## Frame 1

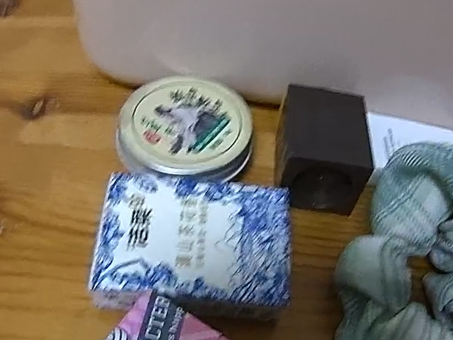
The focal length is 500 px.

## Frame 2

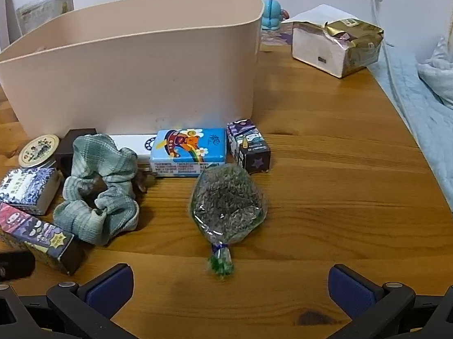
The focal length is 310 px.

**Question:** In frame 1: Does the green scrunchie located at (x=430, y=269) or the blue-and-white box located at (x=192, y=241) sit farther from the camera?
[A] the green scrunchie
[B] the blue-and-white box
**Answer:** A

